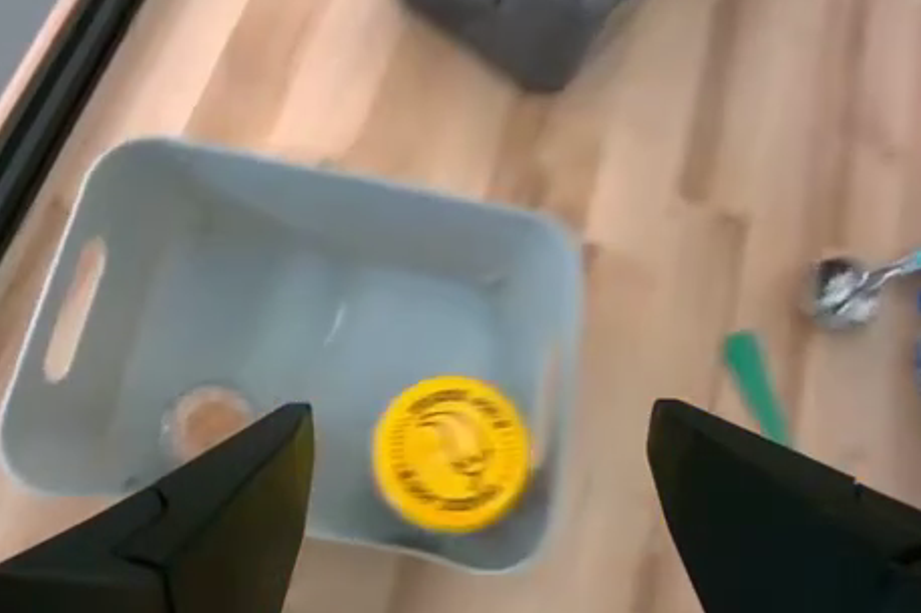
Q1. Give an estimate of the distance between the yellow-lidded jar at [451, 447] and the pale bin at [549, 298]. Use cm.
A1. 9.9cm

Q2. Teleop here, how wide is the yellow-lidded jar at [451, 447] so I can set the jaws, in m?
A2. 0.049m

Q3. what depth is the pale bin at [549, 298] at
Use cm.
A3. 27.6cm

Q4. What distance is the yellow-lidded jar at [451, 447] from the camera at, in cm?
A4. 20.2cm

